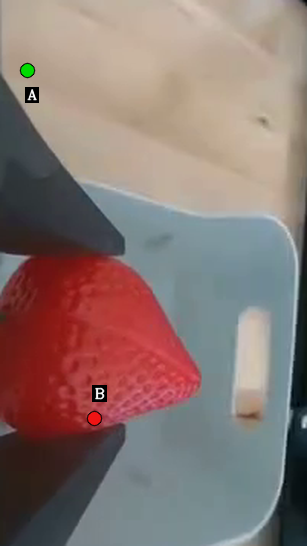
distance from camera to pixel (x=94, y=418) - 9.2 centimetres
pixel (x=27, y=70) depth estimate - 23.6 centimetres
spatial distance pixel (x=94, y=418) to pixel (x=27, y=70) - 19.2 centimetres
